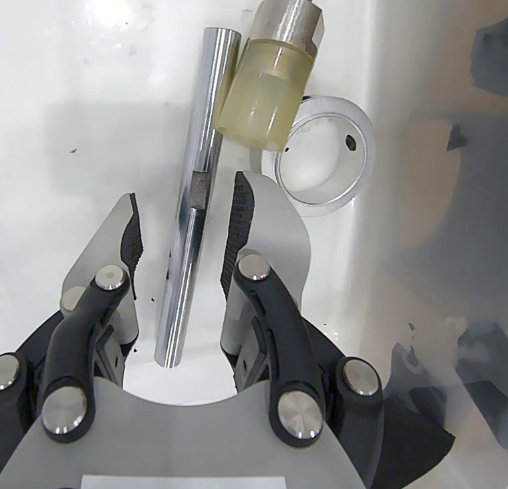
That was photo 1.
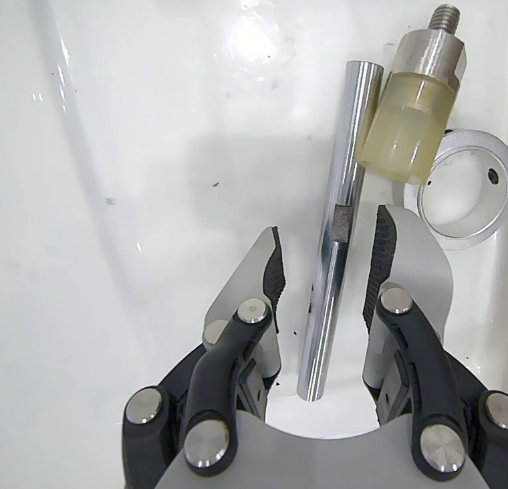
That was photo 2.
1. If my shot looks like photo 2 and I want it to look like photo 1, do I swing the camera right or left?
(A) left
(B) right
(B) right
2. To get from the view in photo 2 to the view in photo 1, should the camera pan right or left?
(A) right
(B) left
(A) right
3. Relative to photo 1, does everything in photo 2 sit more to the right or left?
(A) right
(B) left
(A) right
